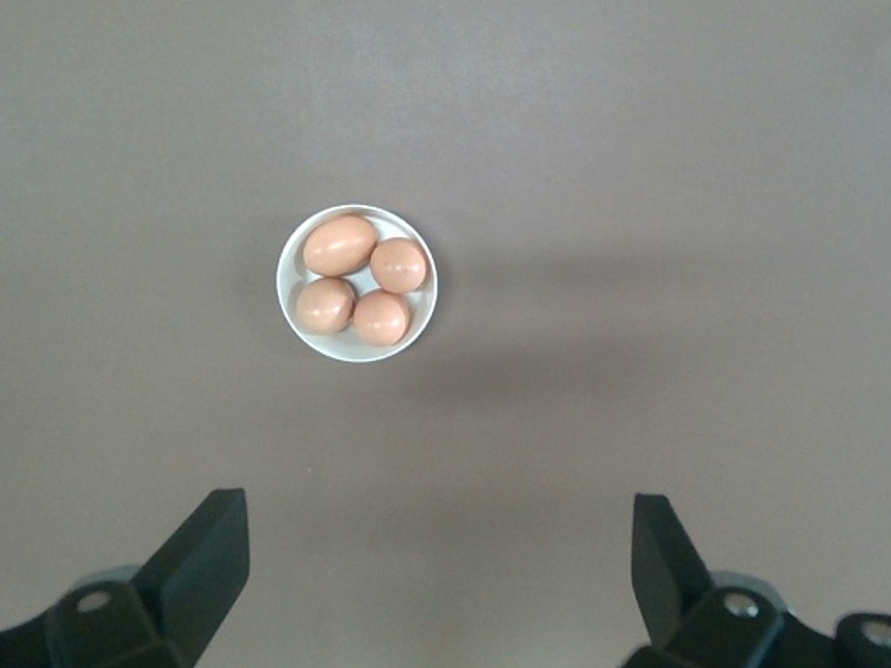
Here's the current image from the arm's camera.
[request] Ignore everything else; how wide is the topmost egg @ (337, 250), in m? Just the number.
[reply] 0.053
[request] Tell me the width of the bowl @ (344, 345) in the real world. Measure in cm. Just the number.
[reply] 12.1
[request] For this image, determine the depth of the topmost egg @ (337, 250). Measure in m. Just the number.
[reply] 0.490
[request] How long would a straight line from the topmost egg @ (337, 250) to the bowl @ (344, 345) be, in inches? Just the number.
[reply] 2.9
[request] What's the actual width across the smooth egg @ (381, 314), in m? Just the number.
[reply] 0.040
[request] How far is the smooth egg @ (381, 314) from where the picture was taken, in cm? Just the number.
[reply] 49.0
